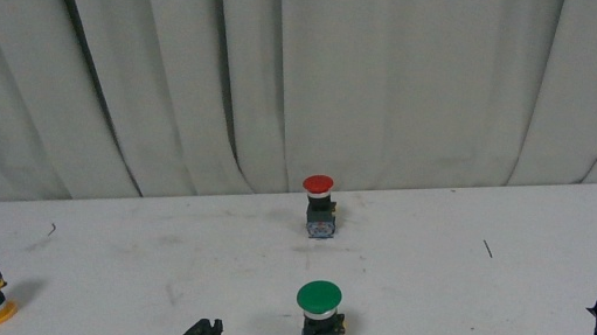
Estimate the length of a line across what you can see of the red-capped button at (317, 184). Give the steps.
Actual size ≈ 3.8 cm
Opposite edges: (303, 184), (333, 184)
Apparent size = 333 - 303 = 30 px
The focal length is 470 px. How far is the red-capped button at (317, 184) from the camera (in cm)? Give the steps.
Distance from the camera = focal length * actual size / apparent size = 470 * 3.8 / 30 = 59.5 cm
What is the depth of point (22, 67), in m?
0.579
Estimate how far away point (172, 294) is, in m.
0.520
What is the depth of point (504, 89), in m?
0.613
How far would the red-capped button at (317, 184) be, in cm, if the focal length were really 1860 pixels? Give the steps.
Distance from the camera = focal length * actual size / apparent size = 1860 * 3.8 / 30 = 235.6 cm
